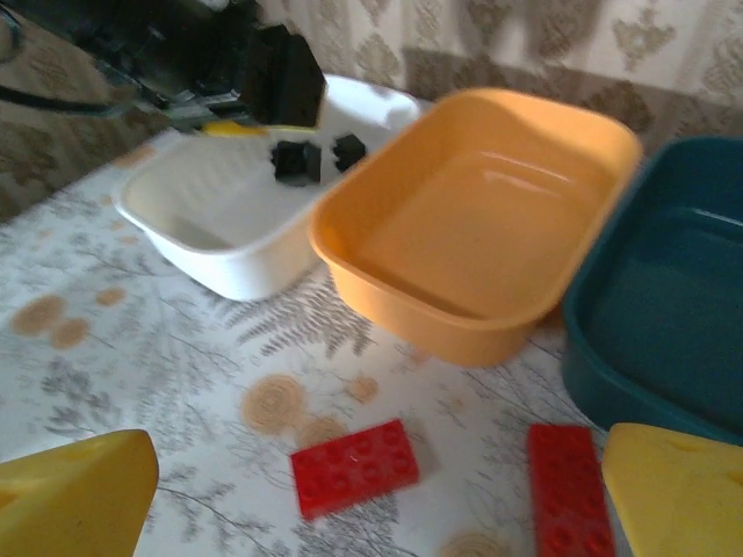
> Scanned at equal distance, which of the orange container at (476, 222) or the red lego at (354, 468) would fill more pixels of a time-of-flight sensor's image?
the orange container
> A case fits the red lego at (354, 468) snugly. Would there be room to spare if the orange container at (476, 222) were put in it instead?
no
